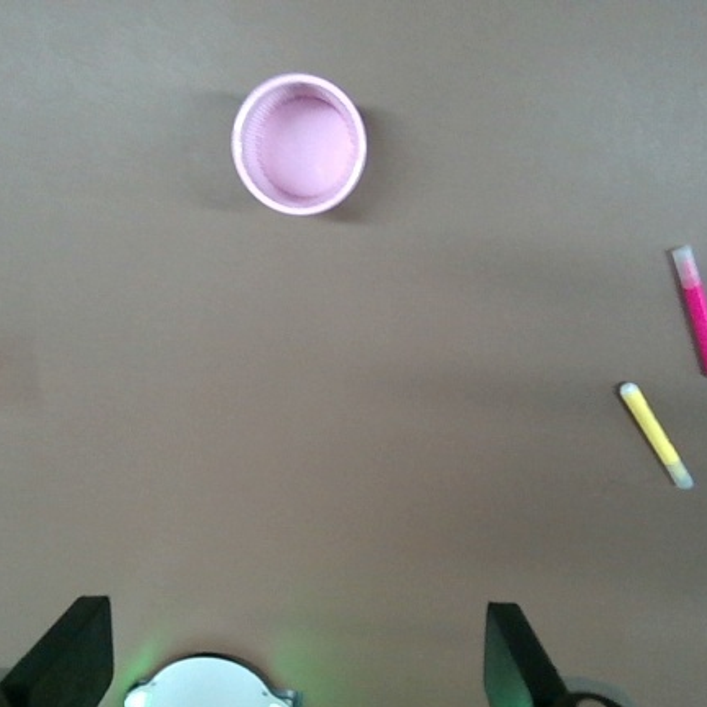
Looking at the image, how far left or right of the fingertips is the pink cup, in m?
0.022 m left
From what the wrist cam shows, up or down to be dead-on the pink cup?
up
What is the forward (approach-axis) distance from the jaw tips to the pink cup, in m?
about 0.360 m
